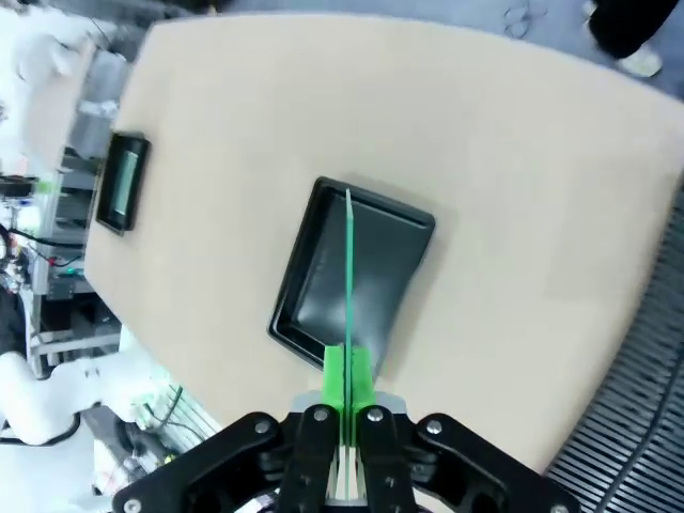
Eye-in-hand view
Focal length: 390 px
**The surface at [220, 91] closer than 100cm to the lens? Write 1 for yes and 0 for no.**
1

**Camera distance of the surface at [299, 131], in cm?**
About 44cm.

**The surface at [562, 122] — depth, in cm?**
About 30cm.

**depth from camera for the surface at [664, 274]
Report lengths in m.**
About 0.24m.

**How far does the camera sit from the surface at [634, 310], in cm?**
About 27cm.

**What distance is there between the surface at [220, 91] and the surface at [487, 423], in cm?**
About 56cm.

